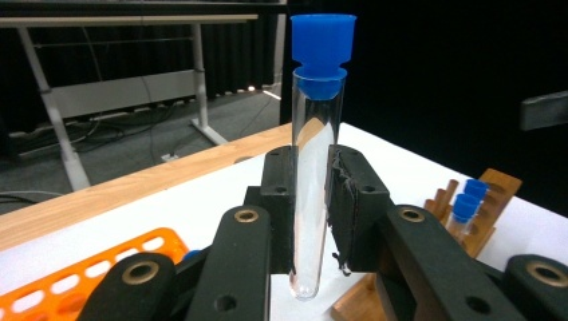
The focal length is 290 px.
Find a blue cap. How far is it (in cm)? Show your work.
Pixel: (466, 203)
Endpoints: (457, 221), (470, 196)
Size in the image = √((470 - 457)² + (221 - 196)²) = 28 px
Actual size ≈ 2.2 cm
Distance from the camera = focal length · actual size / size in the image = 290 · 2.2 / 28 = 22.8 cm
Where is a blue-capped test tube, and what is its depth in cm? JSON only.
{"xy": [322, 31], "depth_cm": 6.0}
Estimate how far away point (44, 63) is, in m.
1.523
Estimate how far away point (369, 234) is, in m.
0.078
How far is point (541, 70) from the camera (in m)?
0.736
